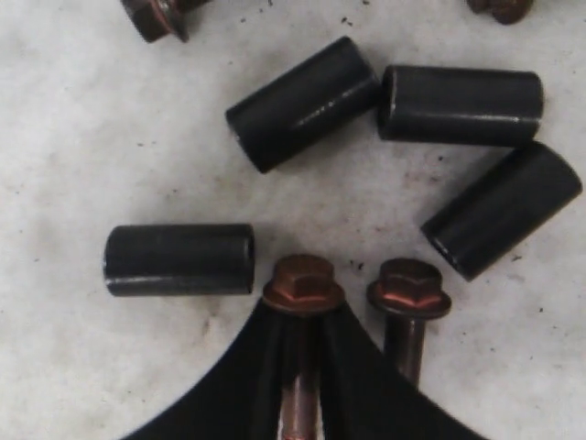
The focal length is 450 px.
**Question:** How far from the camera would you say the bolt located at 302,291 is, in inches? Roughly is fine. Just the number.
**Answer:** 4

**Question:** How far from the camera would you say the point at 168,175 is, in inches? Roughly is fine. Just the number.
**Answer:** 5

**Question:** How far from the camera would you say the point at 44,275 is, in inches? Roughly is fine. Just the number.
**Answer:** 5

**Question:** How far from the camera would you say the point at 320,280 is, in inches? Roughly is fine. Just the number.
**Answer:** 4

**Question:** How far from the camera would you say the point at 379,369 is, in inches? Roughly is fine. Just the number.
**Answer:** 3

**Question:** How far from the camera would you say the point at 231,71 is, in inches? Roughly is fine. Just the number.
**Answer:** 5

